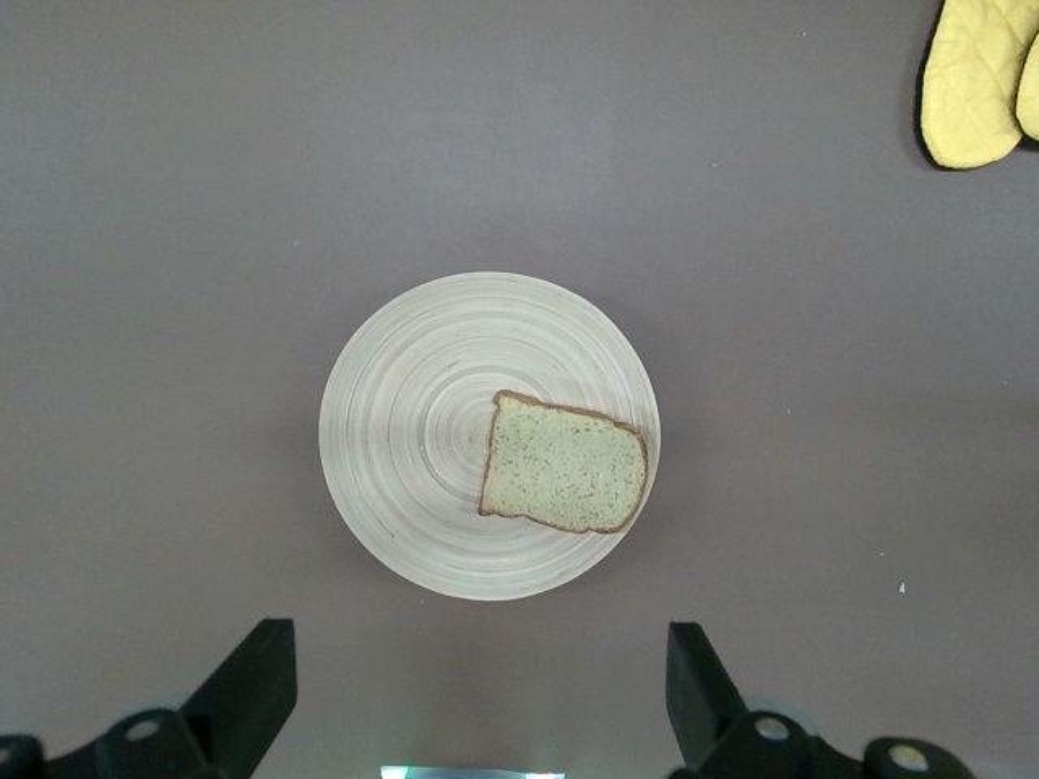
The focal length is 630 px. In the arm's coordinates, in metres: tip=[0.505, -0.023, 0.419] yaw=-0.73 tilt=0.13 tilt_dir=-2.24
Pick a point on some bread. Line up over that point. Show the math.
Bread: pixel (565, 464)
Going straight down, the gripper lands at: (508, 367)
Gap right in the picture: about 0.049 m
Gap up in the picture: about -0.081 m
Picture right, in the arm's axes = (cos(yaw), sin(yaw)) = (cos(-0.73), sin(-0.73)) = (0.745, -0.667)
Picture up, in the arm's axes = (-sin(yaw), cos(yaw)) = (0.667, 0.745)
Move = gap right * picture right + gap up * picture up = 0.049 * (0.745, -0.667) + (-0.081) * (0.667, 0.745) = (-0.018, -0.093) m
Goal = tip + move = (0.505, -0.023) + (-0.018, -0.093) = (0.487, -0.116) m
Length of the move = sqrt((-0.018)^2 + (-0.093)^2) = 0.095 m
Already lined up (within 0.02 m)? 0.095 >= 0.02, so no
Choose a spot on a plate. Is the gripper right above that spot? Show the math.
Plate: pixel (413, 437)
Going straight down, the gripper lands at: (508, 367)
Gap right in the picture: about -0.088 m
Gap up in the picture: about -0.061 m
Picture right, in the arm's axes = (cos(yaw), sin(yaw)) = (cos(-0.73), sin(-0.73)) = (0.745, -0.667)
Picture up, in the arm's axes = (-sin(yaw), cos(yaw)) = (0.667, 0.745)
Move = gap right * picture right + gap up * picture up = -0.088 * (0.745, -0.667) + (-0.061) * (0.667, 0.745) = (-0.106, 0.013) m
Goal = tip + move = (0.505, -0.023) + (-0.106, 0.013) = (0.399, -0.010) m
Length of the move = sqrt((-0.106)^2 + 0.013^2) = 0.107 m
Lined up (within 0.02 m)? 0.107 >= 0.02, so no
